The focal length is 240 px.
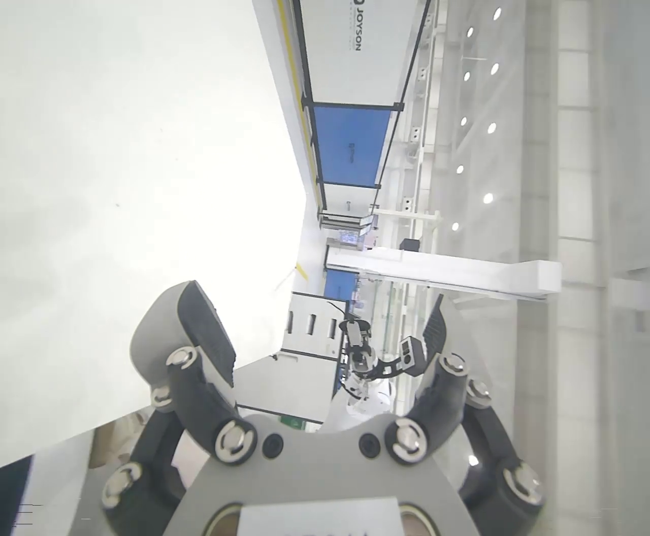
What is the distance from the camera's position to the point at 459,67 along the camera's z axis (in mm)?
4480

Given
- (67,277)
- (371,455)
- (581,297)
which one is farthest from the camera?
(581,297)

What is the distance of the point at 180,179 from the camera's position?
25.9 cm

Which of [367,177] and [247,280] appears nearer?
[247,280]

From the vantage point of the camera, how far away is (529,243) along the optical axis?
3.136 metres

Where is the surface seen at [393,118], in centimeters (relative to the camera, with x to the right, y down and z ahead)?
(76.8, -172.6, 239.8)

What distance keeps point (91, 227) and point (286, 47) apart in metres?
2.495

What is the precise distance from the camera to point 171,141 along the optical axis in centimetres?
23.9

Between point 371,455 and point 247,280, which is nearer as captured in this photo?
point 371,455

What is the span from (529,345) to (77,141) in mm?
4283

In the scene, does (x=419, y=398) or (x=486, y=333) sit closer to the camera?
(x=419, y=398)

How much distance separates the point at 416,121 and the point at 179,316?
5.895 m

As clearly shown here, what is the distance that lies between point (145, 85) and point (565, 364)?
406.8cm

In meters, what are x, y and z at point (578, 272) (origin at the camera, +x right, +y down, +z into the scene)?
(3.081, -0.120, 2.669)

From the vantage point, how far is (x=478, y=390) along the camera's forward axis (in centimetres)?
7.7

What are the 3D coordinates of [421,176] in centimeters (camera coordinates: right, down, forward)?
(215.0, -224.8, 486.5)

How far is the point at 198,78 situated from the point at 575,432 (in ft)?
13.606

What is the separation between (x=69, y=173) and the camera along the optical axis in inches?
6.18

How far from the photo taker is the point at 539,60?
124.57 inches

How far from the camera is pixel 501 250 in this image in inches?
135.52

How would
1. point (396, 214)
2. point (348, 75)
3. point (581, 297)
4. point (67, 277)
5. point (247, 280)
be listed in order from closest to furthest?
point (67, 277)
point (247, 280)
point (348, 75)
point (581, 297)
point (396, 214)

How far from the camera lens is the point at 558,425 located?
8.364ft

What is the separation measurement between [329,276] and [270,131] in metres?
4.186
